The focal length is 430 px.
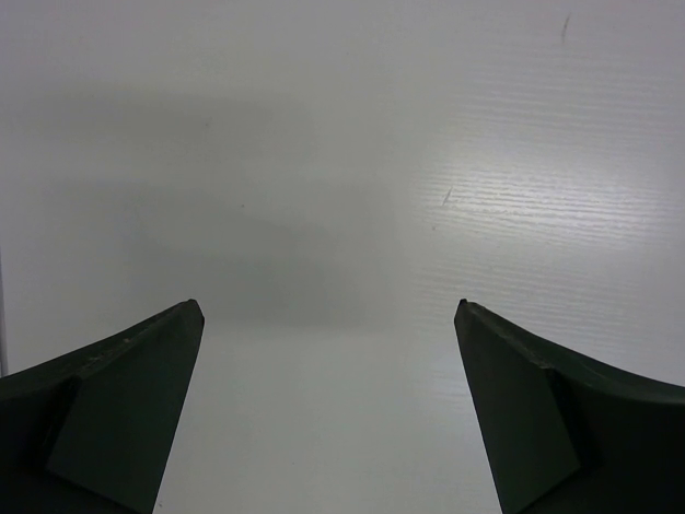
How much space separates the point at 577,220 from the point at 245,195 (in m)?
0.203

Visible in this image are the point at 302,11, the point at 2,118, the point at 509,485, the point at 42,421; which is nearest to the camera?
the point at 42,421

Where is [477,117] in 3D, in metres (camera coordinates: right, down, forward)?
(0.079, -0.082, 0.250)

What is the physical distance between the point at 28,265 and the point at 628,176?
1.257 feet

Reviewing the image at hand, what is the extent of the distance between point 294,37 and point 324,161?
73mm

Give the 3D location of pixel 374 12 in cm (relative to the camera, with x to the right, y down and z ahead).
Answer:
(1.8, -14.0, 24.3)

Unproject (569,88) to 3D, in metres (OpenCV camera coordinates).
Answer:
(0.131, -0.097, 0.244)

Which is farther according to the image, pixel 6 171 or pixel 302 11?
pixel 6 171

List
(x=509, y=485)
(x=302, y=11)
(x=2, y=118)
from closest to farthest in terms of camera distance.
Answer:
(x=509, y=485), (x=302, y=11), (x=2, y=118)

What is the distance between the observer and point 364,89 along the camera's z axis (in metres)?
0.251

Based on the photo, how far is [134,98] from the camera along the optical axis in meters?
0.260

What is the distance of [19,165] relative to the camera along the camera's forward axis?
0.892 ft

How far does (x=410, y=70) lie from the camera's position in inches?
9.75

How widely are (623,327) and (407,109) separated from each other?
192 mm

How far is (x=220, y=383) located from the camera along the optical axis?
0.290 metres

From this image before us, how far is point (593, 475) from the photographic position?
6.8 cm

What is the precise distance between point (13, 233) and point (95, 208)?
0.198 feet

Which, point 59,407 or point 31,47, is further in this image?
point 31,47

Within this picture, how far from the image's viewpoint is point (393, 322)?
275mm

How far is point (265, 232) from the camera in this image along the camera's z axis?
27.0cm

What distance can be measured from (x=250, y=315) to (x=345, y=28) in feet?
0.603

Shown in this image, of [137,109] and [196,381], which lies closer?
[137,109]

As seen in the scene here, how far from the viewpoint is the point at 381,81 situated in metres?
0.250
